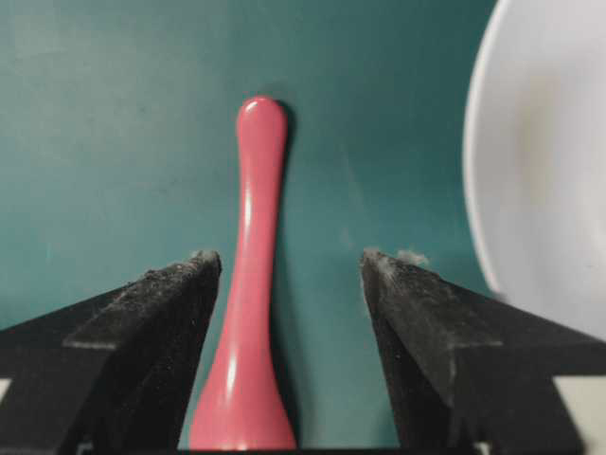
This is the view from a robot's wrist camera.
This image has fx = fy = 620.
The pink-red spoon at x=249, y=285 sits 19.8 centimeters from the camera.
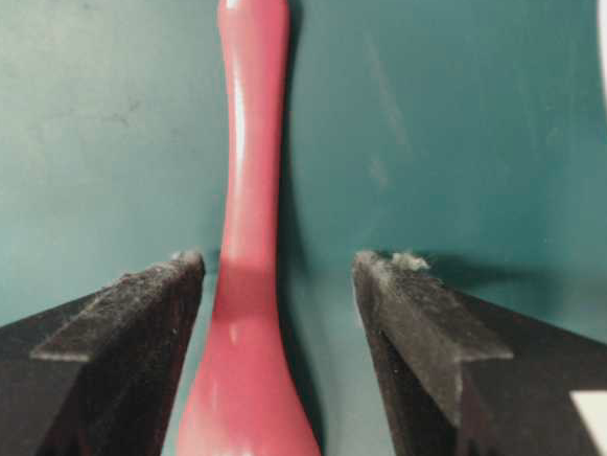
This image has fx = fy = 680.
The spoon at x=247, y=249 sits 14.9 centimeters from the camera.
